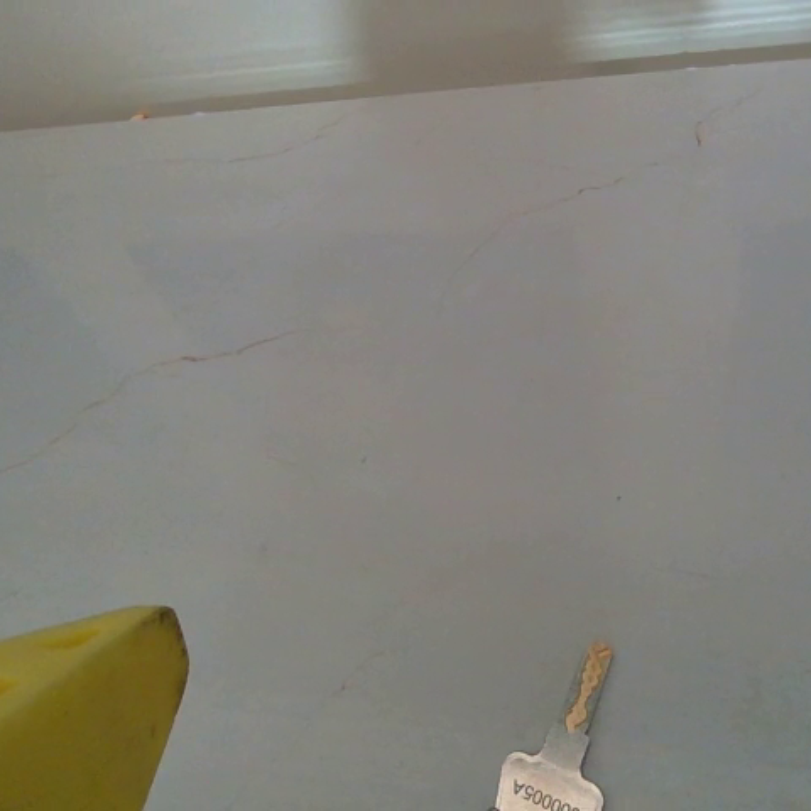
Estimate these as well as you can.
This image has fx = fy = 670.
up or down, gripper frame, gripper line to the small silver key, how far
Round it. 0.07 metres down
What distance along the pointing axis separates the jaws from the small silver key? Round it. 0.03 metres
